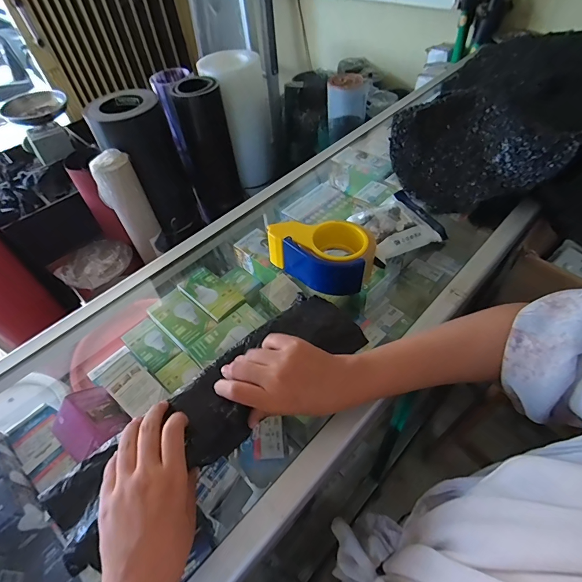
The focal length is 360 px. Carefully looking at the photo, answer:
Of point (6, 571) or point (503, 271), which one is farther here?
point (503, 271)

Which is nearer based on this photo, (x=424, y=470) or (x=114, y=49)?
(x=424, y=470)

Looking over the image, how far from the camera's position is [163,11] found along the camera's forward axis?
2126 mm

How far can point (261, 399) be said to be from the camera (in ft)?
1.073

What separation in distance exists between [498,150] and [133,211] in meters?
1.094

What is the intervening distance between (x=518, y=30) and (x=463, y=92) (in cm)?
77.5

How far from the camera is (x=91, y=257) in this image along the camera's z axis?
1426mm

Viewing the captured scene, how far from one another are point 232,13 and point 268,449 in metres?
1.948

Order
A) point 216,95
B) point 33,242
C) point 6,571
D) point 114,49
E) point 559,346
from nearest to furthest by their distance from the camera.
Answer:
point 559,346, point 6,571, point 216,95, point 33,242, point 114,49

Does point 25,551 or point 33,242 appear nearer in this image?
point 25,551

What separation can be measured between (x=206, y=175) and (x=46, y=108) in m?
0.783

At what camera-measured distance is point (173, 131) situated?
1419 mm

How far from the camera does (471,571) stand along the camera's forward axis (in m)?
0.225

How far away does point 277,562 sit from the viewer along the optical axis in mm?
1067

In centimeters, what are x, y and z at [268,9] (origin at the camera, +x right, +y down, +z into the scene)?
(-10.3, -127.0, 162.7)

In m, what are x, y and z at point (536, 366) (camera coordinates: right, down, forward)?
(0.217, 0.067, 0.319)

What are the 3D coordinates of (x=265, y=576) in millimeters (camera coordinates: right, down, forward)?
(-73, 823, 1040)

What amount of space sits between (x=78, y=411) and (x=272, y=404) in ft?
1.032

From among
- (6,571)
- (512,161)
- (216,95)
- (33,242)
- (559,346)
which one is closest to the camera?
(559,346)

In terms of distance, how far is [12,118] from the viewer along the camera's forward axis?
1464 mm

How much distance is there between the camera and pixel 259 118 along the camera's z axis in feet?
5.140

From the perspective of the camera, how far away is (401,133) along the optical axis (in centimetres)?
67.7

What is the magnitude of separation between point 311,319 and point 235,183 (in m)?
1.184
